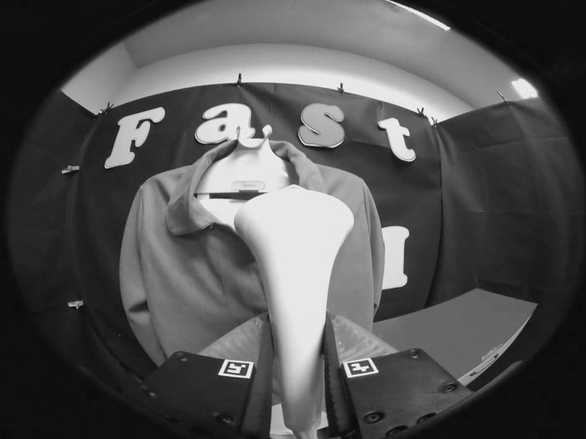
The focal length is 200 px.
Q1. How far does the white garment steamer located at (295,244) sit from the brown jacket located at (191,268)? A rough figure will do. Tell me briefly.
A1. Close to 19 cm.

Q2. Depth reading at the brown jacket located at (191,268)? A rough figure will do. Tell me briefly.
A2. It's about 24 cm away.

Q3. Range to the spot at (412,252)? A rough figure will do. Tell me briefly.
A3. The camera is 80 cm from the spot at (412,252).

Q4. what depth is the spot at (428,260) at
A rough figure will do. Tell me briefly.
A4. 81 cm from the camera.

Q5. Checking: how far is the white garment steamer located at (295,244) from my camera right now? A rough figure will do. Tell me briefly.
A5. Roughly 12 cm from the viewpoint.

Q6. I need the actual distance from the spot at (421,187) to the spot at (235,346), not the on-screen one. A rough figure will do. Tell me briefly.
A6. Around 103 cm, point to point.

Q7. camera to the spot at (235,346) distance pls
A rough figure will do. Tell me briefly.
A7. The depth is 8 cm.

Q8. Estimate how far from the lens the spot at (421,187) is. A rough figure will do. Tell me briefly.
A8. I'd estimate 83 cm.

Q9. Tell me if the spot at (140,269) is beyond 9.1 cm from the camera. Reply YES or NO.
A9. YES

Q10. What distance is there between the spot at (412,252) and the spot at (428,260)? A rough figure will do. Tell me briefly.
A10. Close to 13 cm.

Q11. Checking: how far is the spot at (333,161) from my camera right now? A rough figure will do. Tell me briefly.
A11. That's 76 cm.

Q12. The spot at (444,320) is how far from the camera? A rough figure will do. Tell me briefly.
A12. Roughly 32 cm.

